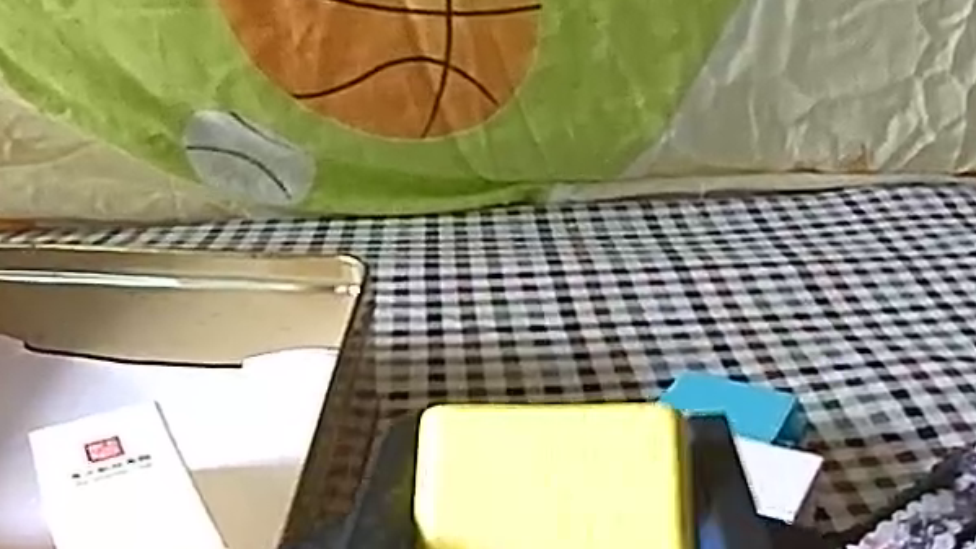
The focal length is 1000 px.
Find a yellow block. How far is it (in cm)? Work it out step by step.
Location: (551, 517)
Edge pixels: (419, 543), (691, 543)
Span in pixels = 691 - 419 = 272 px
True span: about 2.7 cm
Depth = focal length * true span / span in pixels = 1000 * 2.7 / 272 = 9.9 cm
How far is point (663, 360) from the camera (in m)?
0.373
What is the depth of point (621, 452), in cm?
10.1
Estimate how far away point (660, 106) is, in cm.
49.7
